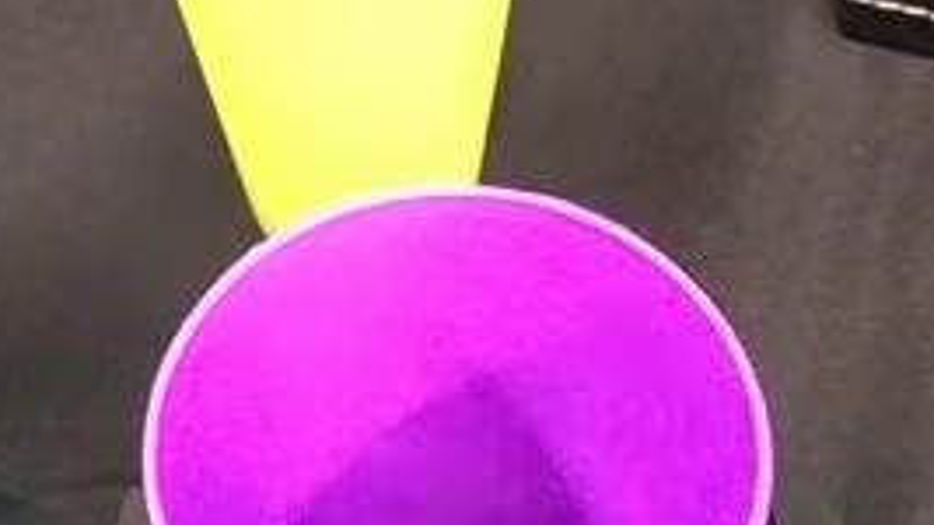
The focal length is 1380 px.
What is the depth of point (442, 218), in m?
0.167
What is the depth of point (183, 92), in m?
0.295
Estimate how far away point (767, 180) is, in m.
0.270
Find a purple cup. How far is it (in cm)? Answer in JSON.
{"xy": [460, 449], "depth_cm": 18.7}
